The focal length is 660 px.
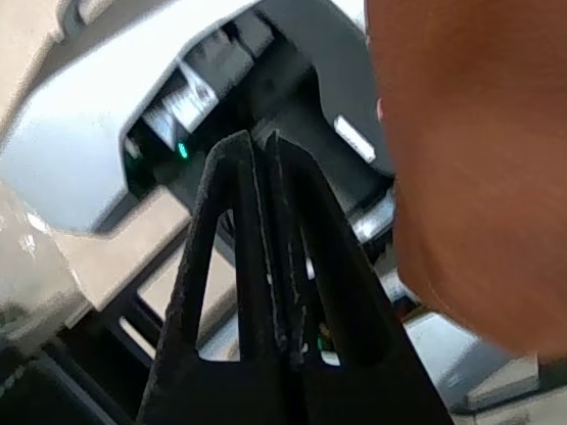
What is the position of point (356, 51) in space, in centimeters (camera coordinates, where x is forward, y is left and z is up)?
(57.8, -6.2, 14.2)

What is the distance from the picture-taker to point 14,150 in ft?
2.416

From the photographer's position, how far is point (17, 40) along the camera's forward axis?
1092 millimetres

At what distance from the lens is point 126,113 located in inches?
26.50

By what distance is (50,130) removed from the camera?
0.707m

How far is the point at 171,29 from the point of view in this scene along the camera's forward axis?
0.607m

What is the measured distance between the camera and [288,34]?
0.589 metres

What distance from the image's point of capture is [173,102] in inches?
27.06

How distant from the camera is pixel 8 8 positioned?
1.062 metres

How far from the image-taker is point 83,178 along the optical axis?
2.407ft
